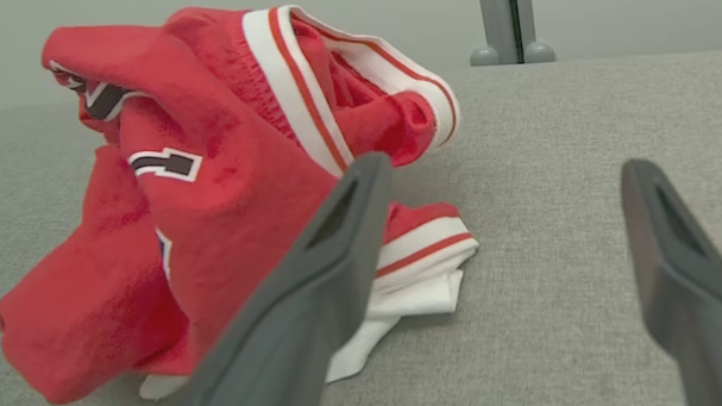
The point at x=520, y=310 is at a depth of 9.4 in.
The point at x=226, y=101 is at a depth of 7.9 in.
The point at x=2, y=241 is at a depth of 15.6 in.
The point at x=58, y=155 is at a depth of 19.0 in.
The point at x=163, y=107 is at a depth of 7.9 in.
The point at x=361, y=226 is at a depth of 3.6 in.
